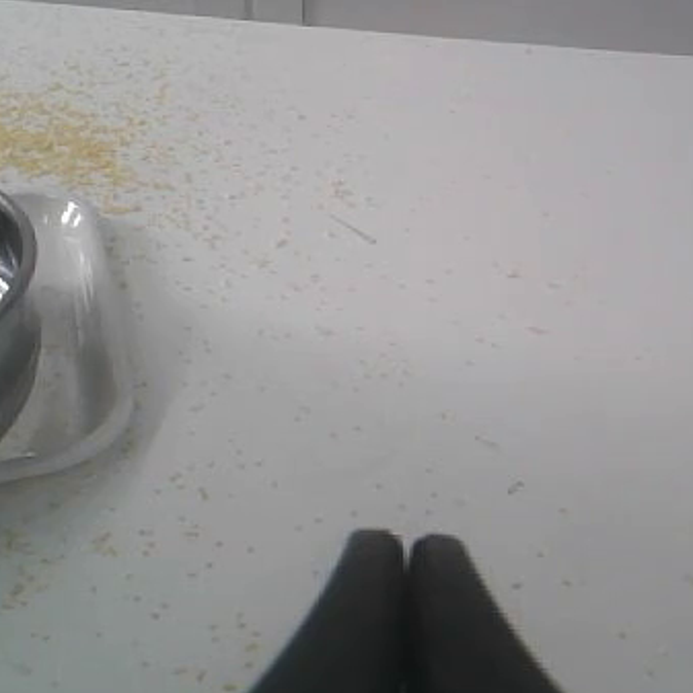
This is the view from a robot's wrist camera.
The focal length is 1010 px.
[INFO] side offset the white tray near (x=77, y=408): 11.9 centimetres left
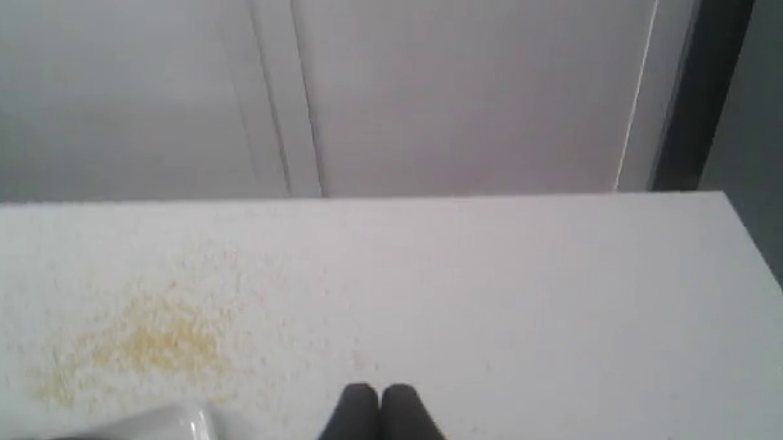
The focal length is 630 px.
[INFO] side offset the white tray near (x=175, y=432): 13.8 centimetres left
